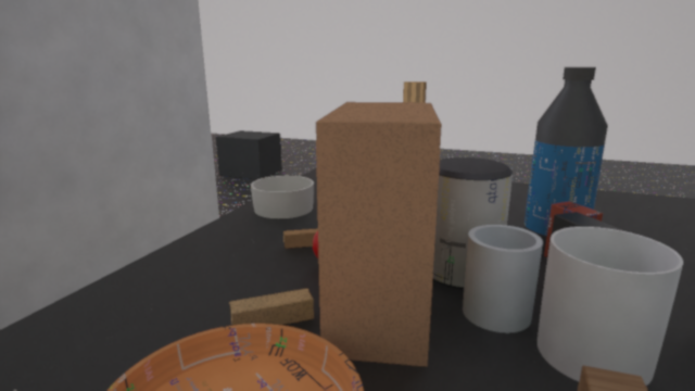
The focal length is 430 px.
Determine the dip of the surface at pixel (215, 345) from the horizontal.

About 75°

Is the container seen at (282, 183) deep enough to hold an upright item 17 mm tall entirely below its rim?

Yes

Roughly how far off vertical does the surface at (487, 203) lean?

About 0°

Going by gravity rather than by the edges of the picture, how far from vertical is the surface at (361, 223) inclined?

About 0°

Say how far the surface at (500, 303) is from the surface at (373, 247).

About 123 mm

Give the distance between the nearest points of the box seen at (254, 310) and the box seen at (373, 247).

About 16 mm

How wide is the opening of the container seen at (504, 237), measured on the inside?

About 46 mm

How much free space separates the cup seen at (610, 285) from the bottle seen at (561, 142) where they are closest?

About 150 mm

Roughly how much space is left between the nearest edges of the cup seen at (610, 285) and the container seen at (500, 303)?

About 9 mm

